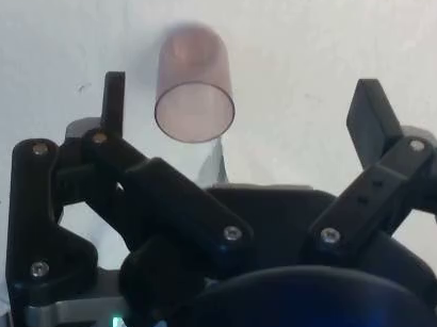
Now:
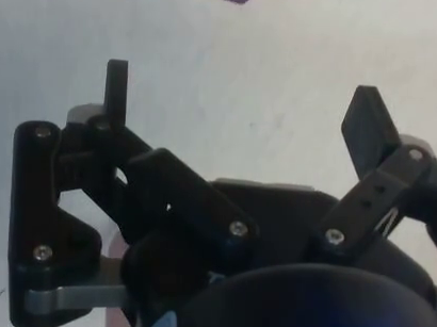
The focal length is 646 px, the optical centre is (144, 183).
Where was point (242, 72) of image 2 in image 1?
out of view
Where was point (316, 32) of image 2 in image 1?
out of view
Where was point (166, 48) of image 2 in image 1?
out of view
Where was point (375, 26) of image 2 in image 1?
out of view
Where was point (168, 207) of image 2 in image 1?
moved
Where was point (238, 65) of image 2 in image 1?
out of view
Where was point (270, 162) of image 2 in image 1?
out of view
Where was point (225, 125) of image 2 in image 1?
out of view
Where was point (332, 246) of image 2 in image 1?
on the gripper
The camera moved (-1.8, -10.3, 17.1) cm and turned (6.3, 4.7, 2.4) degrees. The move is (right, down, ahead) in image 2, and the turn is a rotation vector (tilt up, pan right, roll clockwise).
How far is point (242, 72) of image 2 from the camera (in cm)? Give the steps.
Same point in image 1: out of view, so can't triangulate
Depth ≈ 37.3 cm
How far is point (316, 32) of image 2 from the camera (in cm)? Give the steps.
Same point in image 1: out of view, so can't triangulate
Depth ≈ 35.9 cm
